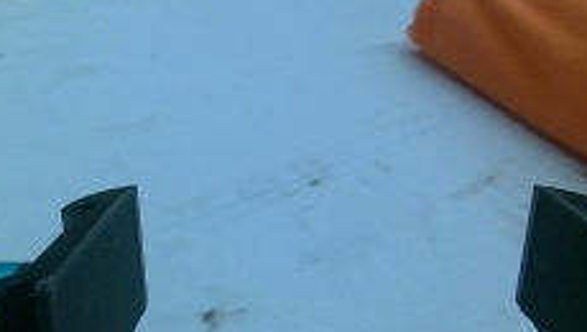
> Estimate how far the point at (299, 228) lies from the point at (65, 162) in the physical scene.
It's about 9.1 centimetres.
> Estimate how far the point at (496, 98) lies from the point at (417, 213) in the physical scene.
It's about 11.0 centimetres.
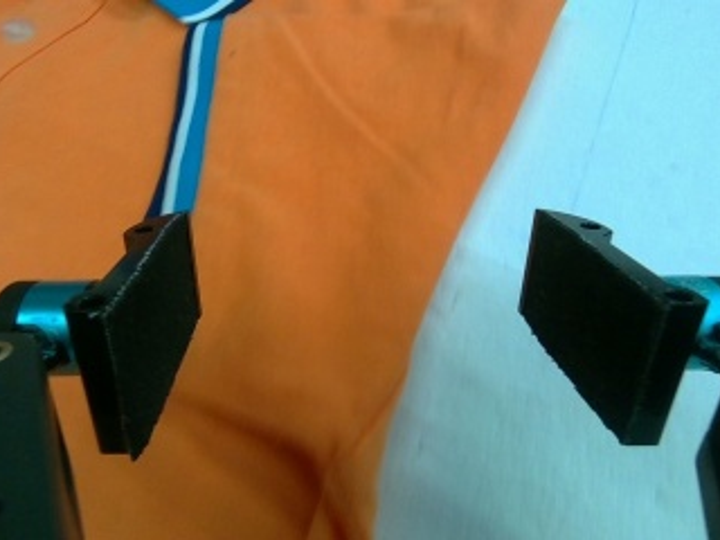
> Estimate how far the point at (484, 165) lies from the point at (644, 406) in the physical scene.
It's about 9.4 centimetres.
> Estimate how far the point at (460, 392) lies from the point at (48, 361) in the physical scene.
It's about 9.4 centimetres.
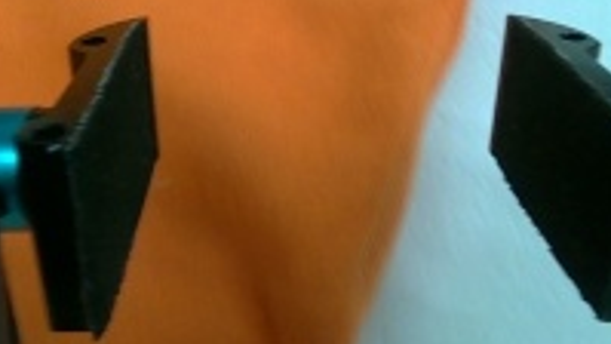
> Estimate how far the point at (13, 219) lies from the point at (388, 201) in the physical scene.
It's about 6.1 centimetres.
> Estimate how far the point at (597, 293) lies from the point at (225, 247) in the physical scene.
It's about 5.8 centimetres.
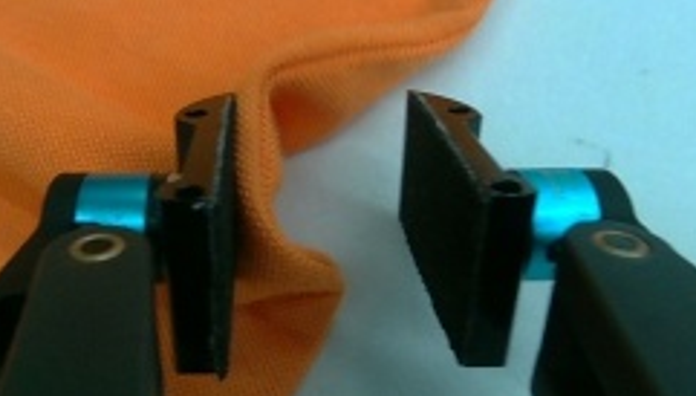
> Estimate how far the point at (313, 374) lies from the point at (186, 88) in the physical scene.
It's about 7.6 centimetres.
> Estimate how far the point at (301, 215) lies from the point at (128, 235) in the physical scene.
It's about 4.6 centimetres.
